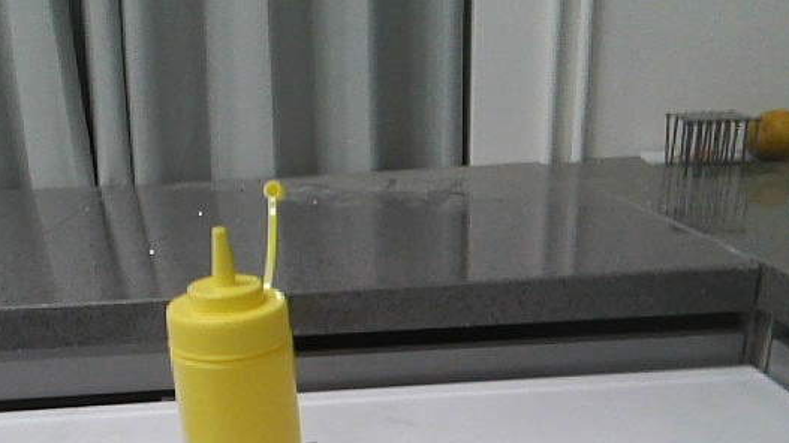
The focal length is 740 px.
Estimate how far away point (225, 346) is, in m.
0.350
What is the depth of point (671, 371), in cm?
63.7
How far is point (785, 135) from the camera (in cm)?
102.6
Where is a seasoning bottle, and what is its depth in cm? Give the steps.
Pixel: (237, 415)
Edges: (176, 393), (295, 384)
Apparent size = √((295 - 176)² + (393 - 384)²) = 119 px
Actual size ≈ 6.0 cm
Depth = focal length × actual size / apparent size = 740 × 6.0 / 119 = 37.3 cm
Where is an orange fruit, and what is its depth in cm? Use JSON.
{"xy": [777, 132], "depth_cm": 102.5}
